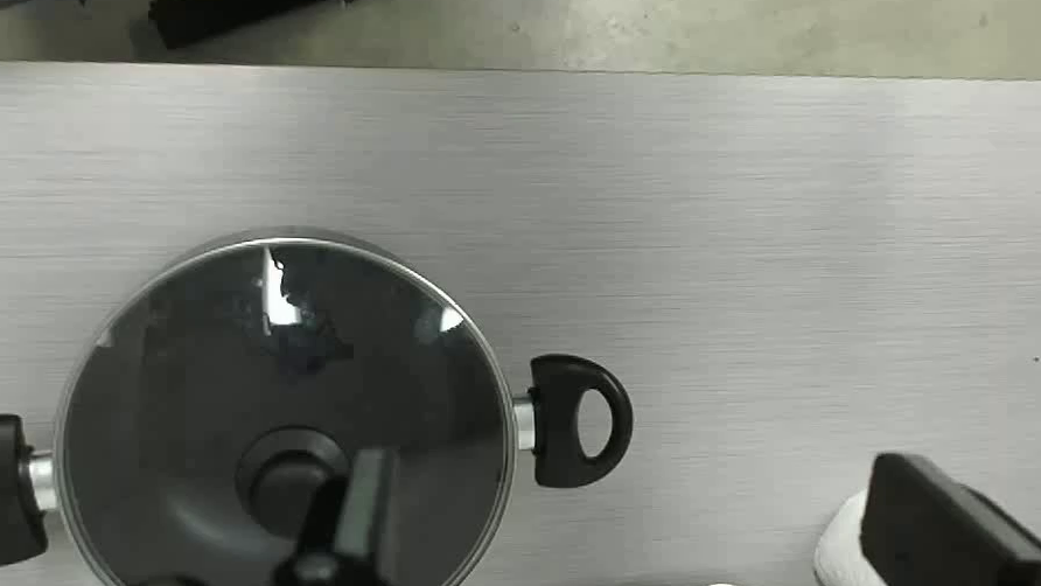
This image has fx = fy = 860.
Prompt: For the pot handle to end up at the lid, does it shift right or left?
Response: left

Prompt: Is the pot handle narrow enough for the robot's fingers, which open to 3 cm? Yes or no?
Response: no

